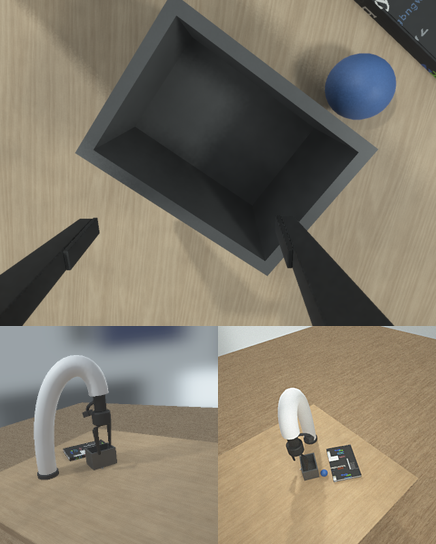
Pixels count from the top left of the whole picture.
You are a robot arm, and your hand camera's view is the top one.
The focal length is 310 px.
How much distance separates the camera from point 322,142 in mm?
188

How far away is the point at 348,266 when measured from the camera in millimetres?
247

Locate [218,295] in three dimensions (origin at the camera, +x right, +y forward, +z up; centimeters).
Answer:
(0.0, 25.6, -10.9)

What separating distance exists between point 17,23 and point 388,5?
0.232 metres

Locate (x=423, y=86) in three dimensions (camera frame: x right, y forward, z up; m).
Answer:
(0.139, 0.210, 0.052)

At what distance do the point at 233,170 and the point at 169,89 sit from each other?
2.84 inches

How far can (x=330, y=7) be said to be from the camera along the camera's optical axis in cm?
19.8

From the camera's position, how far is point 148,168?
16.9cm

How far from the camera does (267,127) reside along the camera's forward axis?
21.6cm

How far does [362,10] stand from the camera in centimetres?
19.8

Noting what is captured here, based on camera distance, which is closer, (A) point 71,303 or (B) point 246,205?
(B) point 246,205

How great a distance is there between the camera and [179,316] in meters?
0.262

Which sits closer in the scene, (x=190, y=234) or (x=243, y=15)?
(x=243, y=15)

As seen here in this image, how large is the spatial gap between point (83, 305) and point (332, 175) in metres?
0.230

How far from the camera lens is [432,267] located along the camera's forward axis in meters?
0.247

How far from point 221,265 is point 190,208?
0.109 metres
